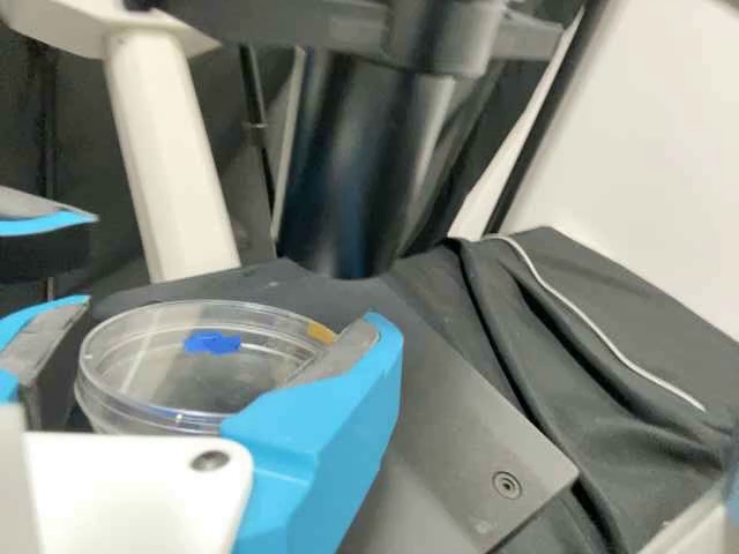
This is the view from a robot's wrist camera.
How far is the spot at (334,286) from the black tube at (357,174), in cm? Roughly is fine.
15

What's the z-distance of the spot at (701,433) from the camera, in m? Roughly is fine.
0.53

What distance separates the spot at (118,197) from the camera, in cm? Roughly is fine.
82

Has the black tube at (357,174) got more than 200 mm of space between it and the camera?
No.

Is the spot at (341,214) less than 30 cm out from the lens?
Yes.

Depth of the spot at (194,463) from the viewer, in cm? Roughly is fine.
7

